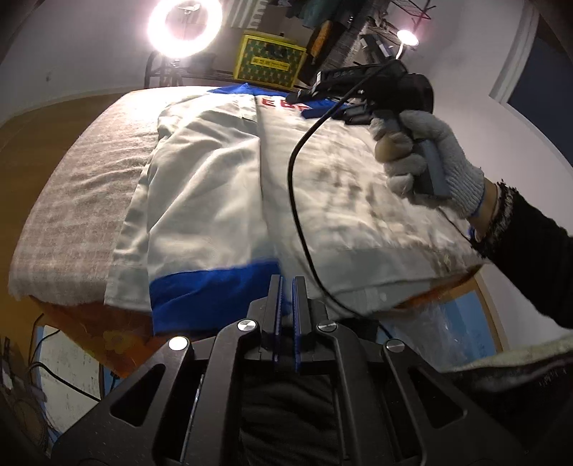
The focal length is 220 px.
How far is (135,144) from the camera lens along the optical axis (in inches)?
11.91

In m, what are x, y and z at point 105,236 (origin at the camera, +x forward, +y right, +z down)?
(0.191, -0.209, 0.010)

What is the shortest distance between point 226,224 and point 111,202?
0.573 ft

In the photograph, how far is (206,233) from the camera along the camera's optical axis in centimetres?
19.9

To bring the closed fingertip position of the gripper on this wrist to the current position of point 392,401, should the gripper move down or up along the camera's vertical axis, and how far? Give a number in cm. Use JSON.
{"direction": "down", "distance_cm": 2.0}

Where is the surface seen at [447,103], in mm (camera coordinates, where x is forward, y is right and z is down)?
(1057, 1140, -879)

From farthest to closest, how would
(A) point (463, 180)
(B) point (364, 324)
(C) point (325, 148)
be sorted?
(C) point (325, 148) > (B) point (364, 324) > (A) point (463, 180)

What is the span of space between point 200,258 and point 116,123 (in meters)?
0.425

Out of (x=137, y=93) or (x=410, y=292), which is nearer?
(x=410, y=292)

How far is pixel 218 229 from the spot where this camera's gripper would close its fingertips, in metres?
0.103

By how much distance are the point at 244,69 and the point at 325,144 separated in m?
0.854

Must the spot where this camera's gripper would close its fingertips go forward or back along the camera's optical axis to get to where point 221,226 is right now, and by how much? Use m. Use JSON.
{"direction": "forward", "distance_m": 0.076}

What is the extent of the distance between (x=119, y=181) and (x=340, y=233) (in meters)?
0.312

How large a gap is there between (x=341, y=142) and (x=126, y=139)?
46.1cm

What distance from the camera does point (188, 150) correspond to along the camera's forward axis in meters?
0.259

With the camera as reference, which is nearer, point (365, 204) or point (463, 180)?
point (463, 180)

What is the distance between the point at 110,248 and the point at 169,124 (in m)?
0.249

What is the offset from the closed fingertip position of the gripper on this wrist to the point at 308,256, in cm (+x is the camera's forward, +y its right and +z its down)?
(8.8, 2.2, -0.6)

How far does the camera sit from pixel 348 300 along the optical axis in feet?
0.736

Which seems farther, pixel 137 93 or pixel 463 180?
pixel 137 93

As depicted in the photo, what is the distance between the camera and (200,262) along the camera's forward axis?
174 millimetres

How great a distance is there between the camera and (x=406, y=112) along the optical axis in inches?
6.89

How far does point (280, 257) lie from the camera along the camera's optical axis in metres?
0.215

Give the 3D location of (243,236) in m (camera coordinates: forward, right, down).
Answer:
(0.201, -0.040, 0.008)

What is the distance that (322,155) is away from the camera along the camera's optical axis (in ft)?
1.289

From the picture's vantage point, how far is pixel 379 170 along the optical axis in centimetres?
44.5

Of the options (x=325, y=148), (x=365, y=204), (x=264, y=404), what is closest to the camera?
(x=264, y=404)
